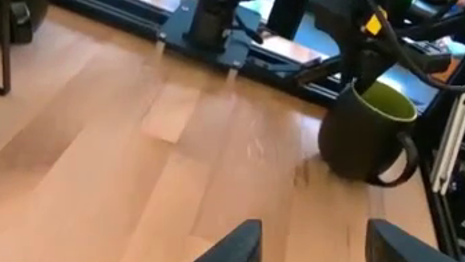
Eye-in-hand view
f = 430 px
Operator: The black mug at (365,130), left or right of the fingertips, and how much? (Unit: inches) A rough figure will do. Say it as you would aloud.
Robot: Right four inches.
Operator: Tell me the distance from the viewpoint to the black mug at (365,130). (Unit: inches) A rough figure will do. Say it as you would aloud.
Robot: Nineteen inches.
